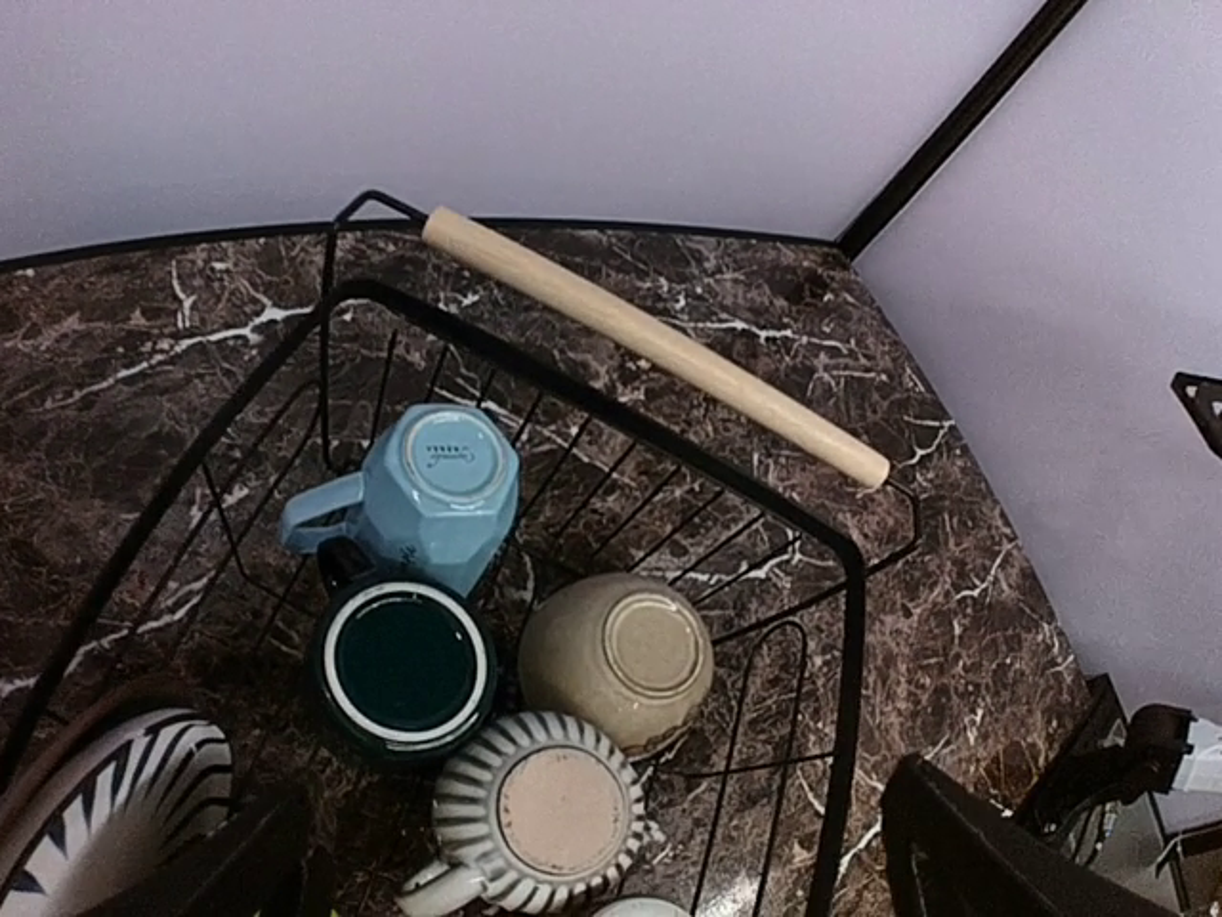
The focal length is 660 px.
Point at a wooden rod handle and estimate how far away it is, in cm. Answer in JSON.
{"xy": [451, 234], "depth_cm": 26.5}
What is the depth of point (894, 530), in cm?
59.8
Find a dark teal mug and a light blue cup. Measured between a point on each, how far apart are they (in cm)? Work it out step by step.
Dark teal mug: at (401, 654), depth ≈ 25.7 cm
Light blue cup: at (430, 501), depth ≈ 27.1 cm
Gap across the image ≈ 6.4 cm
Depth gap = 27.1 - 25.7 = 1.4 cm
Distance = √(gap across the image² + depth gap²) = √(6.4² + 1.4²) = 6.6 cm
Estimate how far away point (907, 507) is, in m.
0.625
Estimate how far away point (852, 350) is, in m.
0.729
